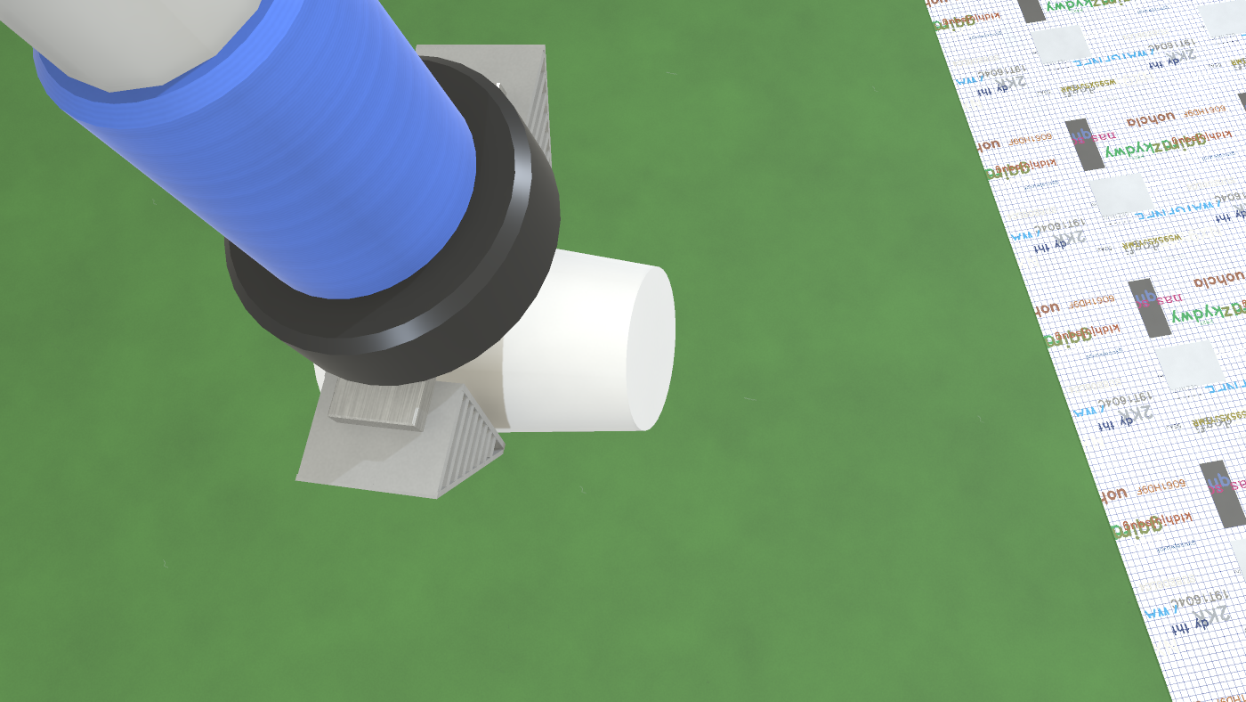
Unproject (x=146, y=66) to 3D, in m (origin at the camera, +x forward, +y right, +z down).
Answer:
(0.192, -0.077, -0.046)

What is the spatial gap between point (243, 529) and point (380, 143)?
43.1cm

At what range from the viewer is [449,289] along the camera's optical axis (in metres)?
0.26

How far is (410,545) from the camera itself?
0.61 metres

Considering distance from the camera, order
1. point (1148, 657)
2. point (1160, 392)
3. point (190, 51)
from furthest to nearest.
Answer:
1. point (1160, 392)
2. point (1148, 657)
3. point (190, 51)

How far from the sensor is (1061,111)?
5.530 feet

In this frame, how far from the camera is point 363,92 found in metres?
0.22

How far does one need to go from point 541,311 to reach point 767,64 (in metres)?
0.44

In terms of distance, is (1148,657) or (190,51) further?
(1148,657)

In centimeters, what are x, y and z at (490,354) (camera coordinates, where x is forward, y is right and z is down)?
(33.0, -3.7, 0.1)

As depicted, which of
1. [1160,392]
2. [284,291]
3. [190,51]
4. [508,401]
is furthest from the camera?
[1160,392]

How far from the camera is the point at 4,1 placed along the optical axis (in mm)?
177

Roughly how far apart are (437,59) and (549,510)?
362 mm

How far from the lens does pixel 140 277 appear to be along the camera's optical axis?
0.67 metres

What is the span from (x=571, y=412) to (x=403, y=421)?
2.51 inches

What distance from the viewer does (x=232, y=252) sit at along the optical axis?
0.920 ft

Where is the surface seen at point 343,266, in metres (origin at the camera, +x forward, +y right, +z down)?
(0.249, -0.059, -0.018)

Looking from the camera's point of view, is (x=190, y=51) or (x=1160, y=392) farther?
(x=1160, y=392)

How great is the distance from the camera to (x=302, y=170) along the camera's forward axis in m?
0.22

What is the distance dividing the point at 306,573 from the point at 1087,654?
392mm

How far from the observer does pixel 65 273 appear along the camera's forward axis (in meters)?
0.67

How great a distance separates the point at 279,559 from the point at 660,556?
0.637 ft

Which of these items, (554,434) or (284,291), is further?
(554,434)
